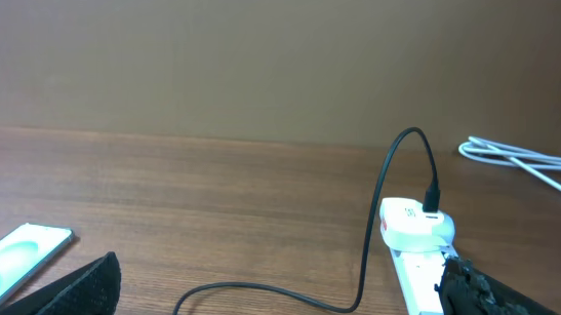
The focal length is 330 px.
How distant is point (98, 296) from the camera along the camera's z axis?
0.276 feet

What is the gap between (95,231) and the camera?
0.39m

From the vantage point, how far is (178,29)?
0.56 meters

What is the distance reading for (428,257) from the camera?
33.2cm

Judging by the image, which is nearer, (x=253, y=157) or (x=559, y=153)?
(x=253, y=157)

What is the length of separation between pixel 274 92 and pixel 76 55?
364 mm

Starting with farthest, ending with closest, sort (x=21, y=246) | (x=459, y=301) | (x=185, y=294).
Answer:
(x=21, y=246)
(x=185, y=294)
(x=459, y=301)

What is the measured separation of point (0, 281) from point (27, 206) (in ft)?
0.48

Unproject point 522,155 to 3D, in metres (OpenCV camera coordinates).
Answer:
(0.435, -0.004, 0.593)

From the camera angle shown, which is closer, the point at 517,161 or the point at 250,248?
the point at 250,248

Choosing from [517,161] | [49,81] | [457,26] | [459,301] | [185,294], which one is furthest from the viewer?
[49,81]

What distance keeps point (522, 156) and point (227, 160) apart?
525 millimetres

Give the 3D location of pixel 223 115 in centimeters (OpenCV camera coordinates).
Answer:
(-10.9, -8.0, 62.9)

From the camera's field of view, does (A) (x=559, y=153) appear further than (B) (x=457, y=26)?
Yes

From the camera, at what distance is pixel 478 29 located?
21.19 inches

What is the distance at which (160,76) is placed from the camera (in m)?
0.60

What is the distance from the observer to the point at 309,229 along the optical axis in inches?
16.19

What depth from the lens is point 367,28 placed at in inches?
21.56

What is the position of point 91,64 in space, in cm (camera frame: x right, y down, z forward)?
(-34.3, -17.0, 59.9)

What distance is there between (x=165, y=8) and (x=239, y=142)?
0.860ft

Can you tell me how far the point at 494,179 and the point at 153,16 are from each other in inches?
24.90

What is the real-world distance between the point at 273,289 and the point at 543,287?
277mm

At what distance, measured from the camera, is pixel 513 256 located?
38.1 centimetres
